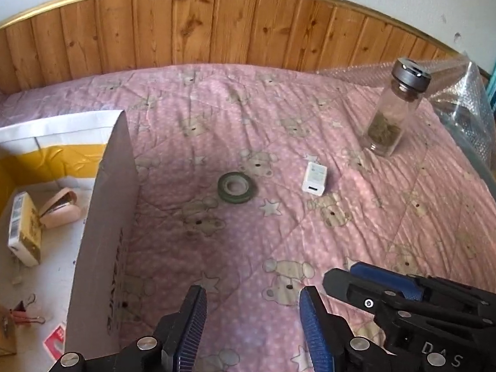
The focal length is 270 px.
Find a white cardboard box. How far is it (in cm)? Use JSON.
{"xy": [111, 214], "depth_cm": 21.2}
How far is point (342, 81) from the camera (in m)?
0.61
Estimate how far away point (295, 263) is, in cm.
29.9
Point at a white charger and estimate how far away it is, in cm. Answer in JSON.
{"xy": [316, 178], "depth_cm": 35.6}
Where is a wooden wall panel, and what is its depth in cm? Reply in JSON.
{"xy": [206, 24], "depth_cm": 46.8}
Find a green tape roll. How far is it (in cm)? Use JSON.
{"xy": [237, 187], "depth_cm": 35.0}
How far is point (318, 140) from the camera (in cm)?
43.6
